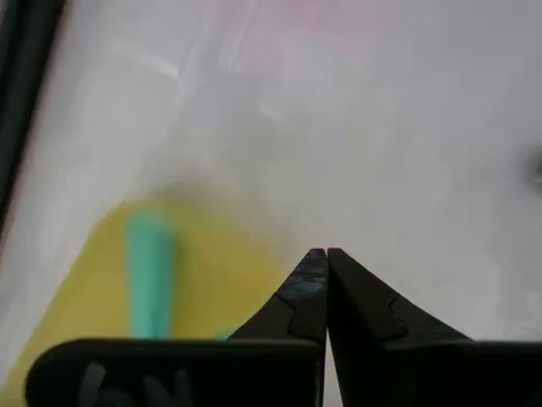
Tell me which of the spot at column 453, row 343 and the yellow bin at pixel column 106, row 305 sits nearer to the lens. That would be the spot at column 453, row 343.
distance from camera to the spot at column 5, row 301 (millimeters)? Somewhere near 253 mm.
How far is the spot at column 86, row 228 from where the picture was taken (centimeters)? 24.7 cm.
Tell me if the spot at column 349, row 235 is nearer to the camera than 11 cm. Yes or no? No.
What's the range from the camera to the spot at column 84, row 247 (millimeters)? 248 mm from the camera.
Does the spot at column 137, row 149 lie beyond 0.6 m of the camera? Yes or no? No.
